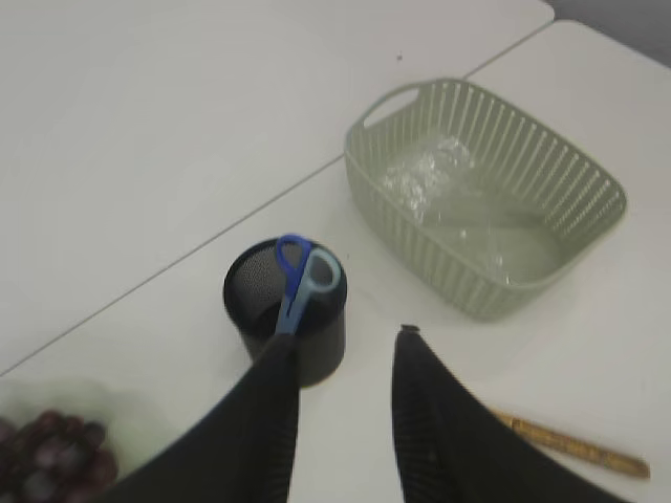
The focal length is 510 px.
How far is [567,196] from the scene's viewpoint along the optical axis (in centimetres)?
44.6

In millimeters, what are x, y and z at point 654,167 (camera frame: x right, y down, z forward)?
(321, -68, 524)

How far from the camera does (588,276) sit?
45.5 centimetres

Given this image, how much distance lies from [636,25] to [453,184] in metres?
0.426

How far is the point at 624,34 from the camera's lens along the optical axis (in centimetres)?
68.1

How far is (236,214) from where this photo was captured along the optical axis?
498 millimetres

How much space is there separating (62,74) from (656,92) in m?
0.685

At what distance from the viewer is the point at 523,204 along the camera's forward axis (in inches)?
19.15

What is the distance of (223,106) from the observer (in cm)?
58.4

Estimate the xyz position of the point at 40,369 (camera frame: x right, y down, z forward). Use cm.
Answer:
(-23.7, 10.8, 41.7)

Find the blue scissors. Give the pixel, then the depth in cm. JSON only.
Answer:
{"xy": [301, 284], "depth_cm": 35.2}

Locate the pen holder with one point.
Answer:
[263, 326]

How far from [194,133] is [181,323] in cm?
22.4

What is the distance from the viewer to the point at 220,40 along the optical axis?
650 mm

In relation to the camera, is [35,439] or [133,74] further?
[133,74]

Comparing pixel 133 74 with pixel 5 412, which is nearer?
pixel 5 412

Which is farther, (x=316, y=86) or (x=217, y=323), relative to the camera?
(x=316, y=86)

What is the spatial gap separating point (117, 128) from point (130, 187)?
8.8 centimetres

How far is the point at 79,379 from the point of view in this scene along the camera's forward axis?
16.22 inches
